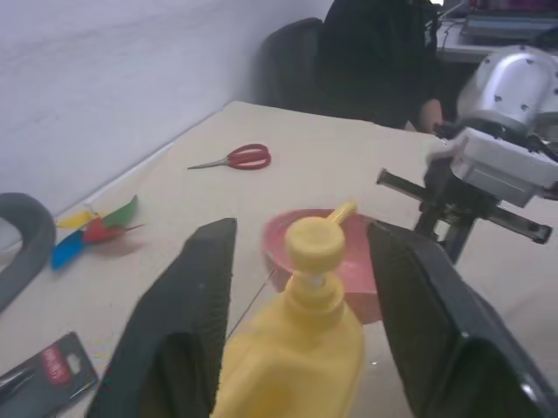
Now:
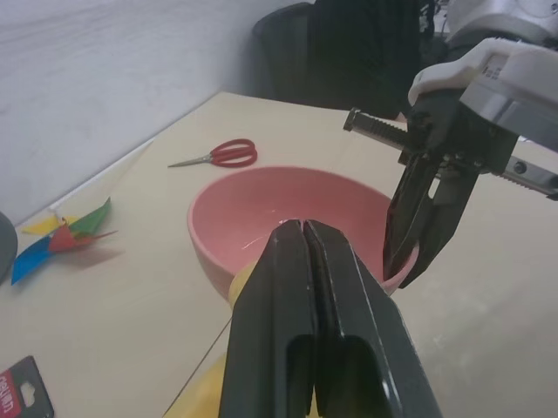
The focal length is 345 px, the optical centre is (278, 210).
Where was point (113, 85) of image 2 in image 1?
[139, 92]
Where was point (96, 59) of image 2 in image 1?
[124, 68]
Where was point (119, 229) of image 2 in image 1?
[146, 223]
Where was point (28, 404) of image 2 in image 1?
[75, 372]
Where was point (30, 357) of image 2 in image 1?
[73, 333]
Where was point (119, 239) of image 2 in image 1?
[146, 232]
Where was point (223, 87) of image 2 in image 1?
[235, 96]
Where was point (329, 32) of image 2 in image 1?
[337, 46]
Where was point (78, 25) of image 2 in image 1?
[110, 37]
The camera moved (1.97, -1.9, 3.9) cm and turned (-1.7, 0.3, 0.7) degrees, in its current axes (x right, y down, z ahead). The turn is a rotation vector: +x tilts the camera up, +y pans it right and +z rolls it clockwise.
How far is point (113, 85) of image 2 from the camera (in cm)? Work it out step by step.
Match in image 1: (139, 92)
Lens distortion: small
Without the rotation = (139, 92) rotated by (1.7, -0.3, -0.7) degrees = (134, 82)
Disparity in x = 134 − 113 = 21 px
Pixels from centre = 134 − 278 = -144 px
Depth = (focal length × move right − pixels from centre × move ahead) / disparity = (345 × 1.97 − (-144) × 3.9) / 21 = (679.65 − (-561.6)) / 21 = 1241.25 / 21 = 59.1 cm
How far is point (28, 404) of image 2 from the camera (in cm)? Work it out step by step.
Match in image 1: (75, 372)
Lens distortion: small
Without the rotation = (75, 372) rotated by (1.7, -0.3, -0.7) degrees = (77, 363)
Disparity in x = 77 − 28 = 49 px
Pixels from centre = 77 − 278 = -201 px
Depth = (focal length × move right − pixels from centre × move ahead) / disparity = (345 × 1.97 − (-201) × 3.9) / 49 = (679.65 − (-783.9)) / 49 = 1463.55 / 49 = 29.9 cm
